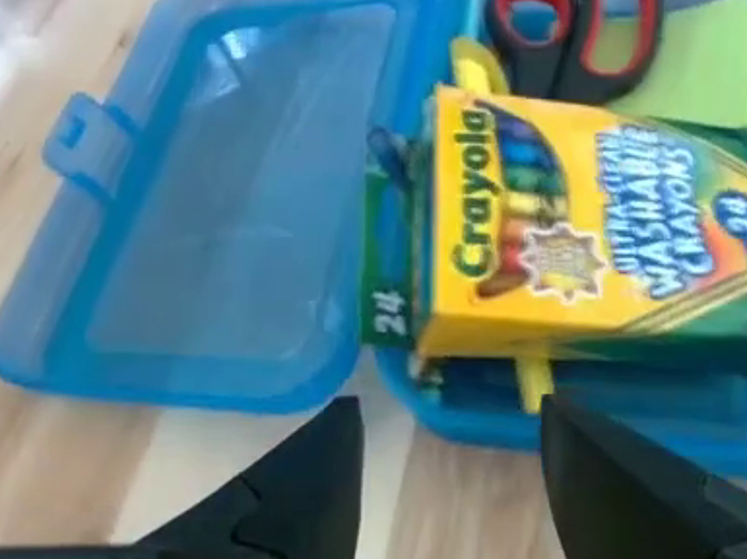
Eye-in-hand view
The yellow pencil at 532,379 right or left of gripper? right
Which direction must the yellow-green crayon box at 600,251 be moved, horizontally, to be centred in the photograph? left
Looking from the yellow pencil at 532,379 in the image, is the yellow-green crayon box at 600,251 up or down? up
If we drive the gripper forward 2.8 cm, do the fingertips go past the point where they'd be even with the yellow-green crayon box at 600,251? no
